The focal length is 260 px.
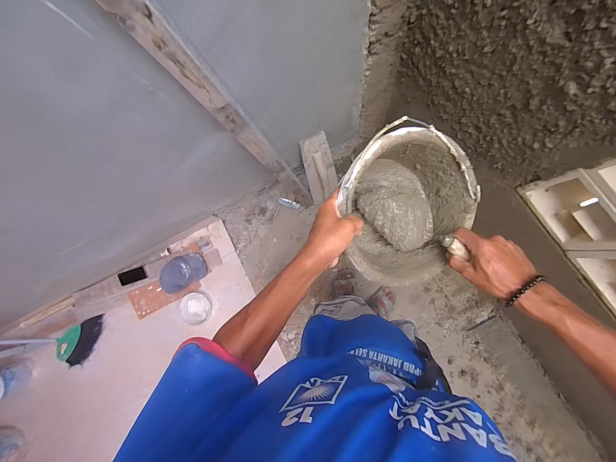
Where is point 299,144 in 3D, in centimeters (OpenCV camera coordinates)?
(-3.6, -34.7, 105.7)

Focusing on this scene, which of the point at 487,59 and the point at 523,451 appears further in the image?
the point at 523,451

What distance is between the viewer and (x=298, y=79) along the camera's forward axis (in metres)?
0.707

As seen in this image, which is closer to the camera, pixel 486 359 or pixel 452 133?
pixel 452 133

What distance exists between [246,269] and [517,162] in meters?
1.207

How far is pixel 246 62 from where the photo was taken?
1.911ft

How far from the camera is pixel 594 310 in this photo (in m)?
0.702

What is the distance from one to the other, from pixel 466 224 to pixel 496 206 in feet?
1.539

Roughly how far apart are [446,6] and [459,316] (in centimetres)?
120.5

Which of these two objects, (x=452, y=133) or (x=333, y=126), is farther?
(x=333, y=126)

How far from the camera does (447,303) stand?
126.8cm

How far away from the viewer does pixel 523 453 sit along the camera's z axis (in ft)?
3.724

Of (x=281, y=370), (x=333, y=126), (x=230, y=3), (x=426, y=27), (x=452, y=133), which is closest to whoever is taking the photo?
(x=281, y=370)

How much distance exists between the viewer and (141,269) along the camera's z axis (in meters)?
1.431

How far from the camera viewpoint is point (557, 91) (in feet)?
1.544

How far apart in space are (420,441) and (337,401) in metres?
0.078

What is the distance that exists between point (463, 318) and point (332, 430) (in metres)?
1.278

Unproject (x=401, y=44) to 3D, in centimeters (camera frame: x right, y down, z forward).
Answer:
(26.8, -53.4, 75.0)

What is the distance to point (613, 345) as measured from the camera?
0.297 m

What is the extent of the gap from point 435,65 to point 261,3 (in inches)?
18.71

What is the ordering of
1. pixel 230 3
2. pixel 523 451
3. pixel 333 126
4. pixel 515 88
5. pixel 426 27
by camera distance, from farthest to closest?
pixel 523 451
pixel 333 126
pixel 426 27
pixel 515 88
pixel 230 3

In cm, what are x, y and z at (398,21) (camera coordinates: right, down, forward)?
(23.3, -53.8, 67.3)

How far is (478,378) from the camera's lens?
1187 millimetres
